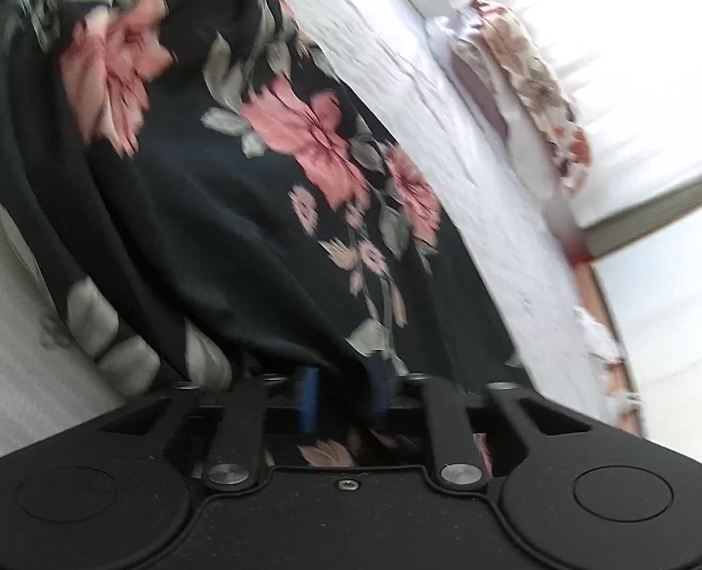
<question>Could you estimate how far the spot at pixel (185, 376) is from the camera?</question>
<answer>approx. 0.11m</answer>
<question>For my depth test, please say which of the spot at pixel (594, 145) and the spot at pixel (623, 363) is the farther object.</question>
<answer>the spot at pixel (594, 145)</answer>
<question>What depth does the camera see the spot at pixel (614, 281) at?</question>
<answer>approx. 1.57m</answer>
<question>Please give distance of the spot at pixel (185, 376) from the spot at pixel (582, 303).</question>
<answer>approx. 1.90m</answer>
